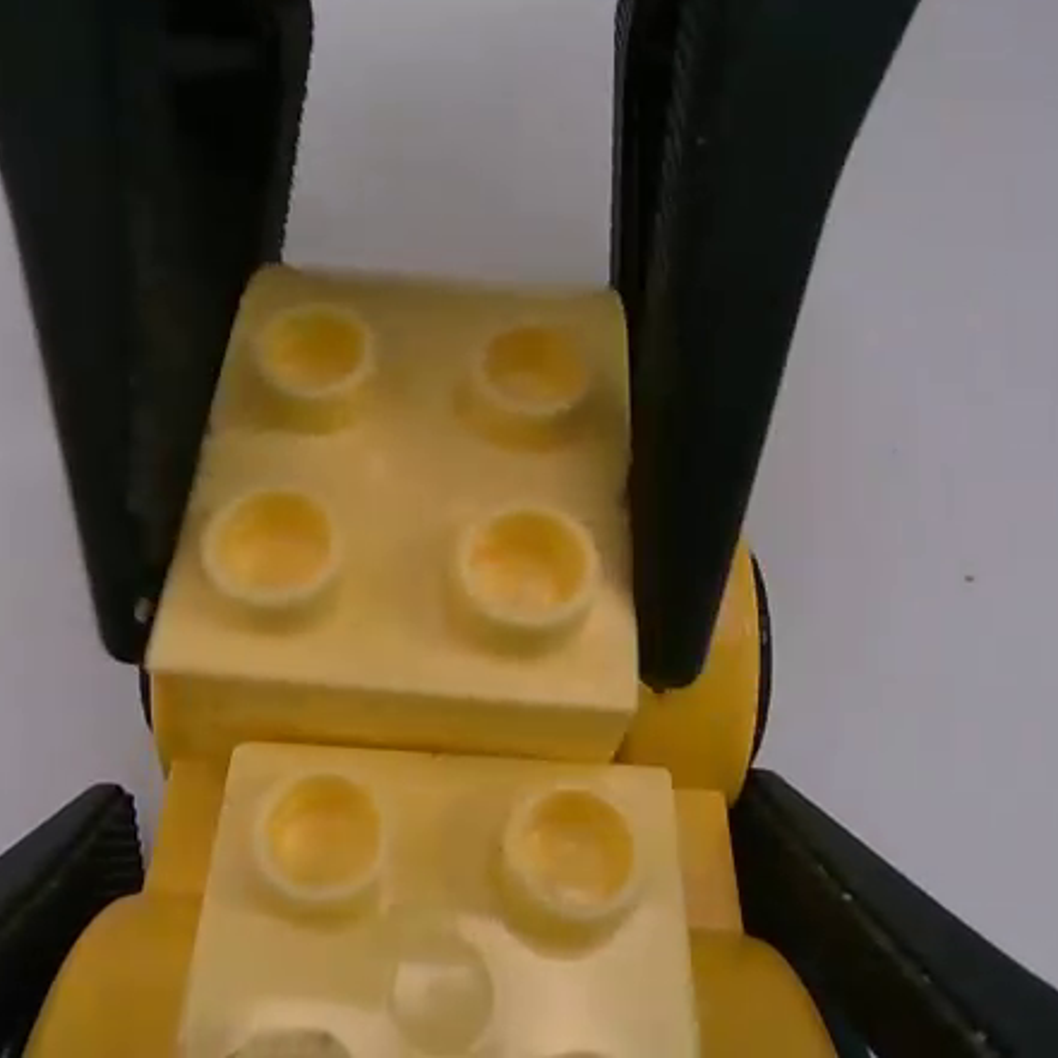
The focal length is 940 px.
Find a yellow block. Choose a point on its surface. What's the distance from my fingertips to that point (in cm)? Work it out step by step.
Where the fingertips would meet: pixel (428, 831), depth ≈ 9.5 cm
Yellow block: pixel (399, 572), depth ≈ 6.6 cm
Ahead = object depth − fingertip depth = 6.6 − 9.5 = -2.9 cm
Right of the fingertips ≈ -0.2 cm
Down from the fingertips ≈ -2.9 cm
Total distance = √(ahead² + right² + down²) = √((-2.9)² + (-0.2)² + (-2.9)²) = 4.1 cm
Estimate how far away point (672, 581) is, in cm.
6.2
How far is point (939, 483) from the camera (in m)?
0.135
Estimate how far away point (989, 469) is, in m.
0.137
